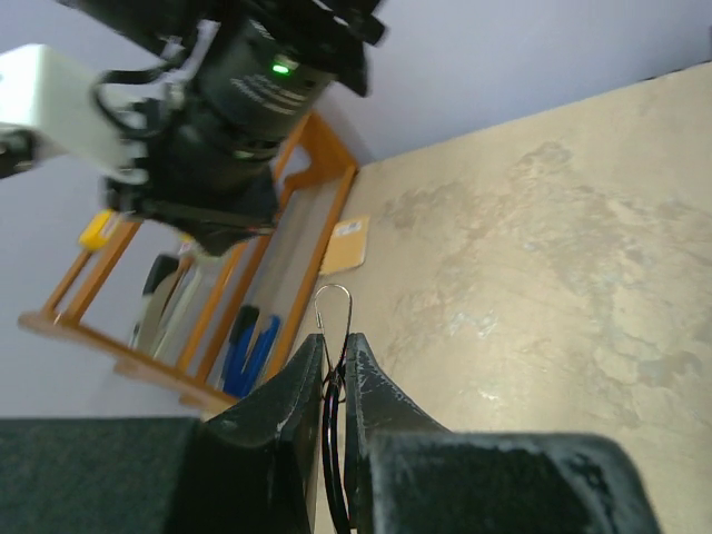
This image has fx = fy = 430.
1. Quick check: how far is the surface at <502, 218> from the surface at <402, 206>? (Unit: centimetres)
18.2
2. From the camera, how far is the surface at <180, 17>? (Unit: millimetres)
167
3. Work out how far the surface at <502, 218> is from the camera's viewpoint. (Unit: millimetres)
571
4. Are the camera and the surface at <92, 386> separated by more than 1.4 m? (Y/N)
N.
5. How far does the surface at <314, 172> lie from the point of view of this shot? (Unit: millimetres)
872
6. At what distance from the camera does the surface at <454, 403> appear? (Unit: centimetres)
46.5
